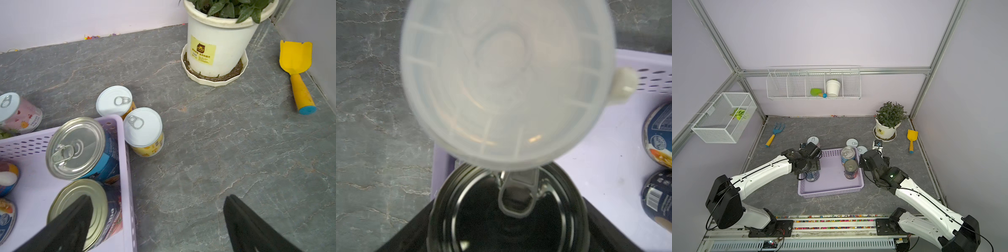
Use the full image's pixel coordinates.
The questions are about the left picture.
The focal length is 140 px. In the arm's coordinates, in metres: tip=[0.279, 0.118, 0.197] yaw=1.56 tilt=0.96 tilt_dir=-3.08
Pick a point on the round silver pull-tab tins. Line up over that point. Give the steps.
Round silver pull-tab tins: pixel (75, 147)
Spot straight below the gripper: (167, 205)
Offset right in the picture ~ -0.124 m
Offset up in the picture ~ 0.067 m
Picture right, in the arm's axes = (cos(yaw), sin(yaw)) = (cos(1.56), sin(1.56)) = (0.011, 1.000)
Picture up, in the arm's axes = (-sin(yaw), cos(yaw)) = (-1.000, 0.011)
Move = offset right * picture right + offset up * picture up = -0.124 * (0.011, 1.000) + 0.067 * (-1.000, 0.011) = (-0.068, -0.123) m
New position = tip + move = (0.279, 0.118) + (-0.068, -0.123) = (0.211, -0.005) m
Distance to move = sqrt((-0.068)**2 + (-0.123)**2) = 0.141 m
Lined up to begin with (within 0.02 m)? 0.141 >= 0.02, so no
